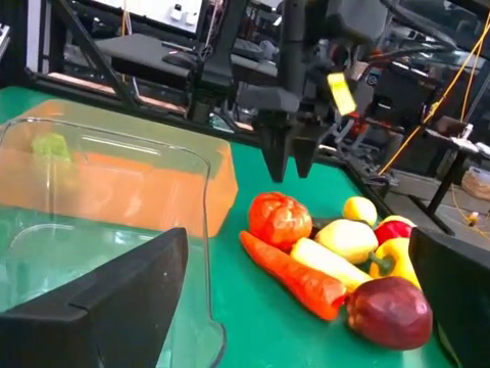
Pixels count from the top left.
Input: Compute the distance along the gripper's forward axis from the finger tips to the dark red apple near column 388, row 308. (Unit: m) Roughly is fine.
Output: 0.15m from the fingertips.
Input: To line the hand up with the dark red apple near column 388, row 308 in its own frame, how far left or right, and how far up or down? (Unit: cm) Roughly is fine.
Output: Go 9cm right and 16cm down.
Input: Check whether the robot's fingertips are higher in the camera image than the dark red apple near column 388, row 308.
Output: Yes.
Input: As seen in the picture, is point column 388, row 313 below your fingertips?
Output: Yes.
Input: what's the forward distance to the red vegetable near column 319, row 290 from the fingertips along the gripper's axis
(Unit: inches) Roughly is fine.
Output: 7in along the approach axis.
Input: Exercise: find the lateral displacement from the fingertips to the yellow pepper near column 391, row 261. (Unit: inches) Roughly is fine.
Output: Around 5in right.
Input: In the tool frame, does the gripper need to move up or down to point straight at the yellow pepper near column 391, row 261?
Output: Move the gripper down.
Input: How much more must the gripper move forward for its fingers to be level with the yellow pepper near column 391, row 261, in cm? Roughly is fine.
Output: Still 23cm.
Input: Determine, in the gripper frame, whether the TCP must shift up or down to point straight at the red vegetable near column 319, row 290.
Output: Shift down.
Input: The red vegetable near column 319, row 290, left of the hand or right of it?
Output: Right.
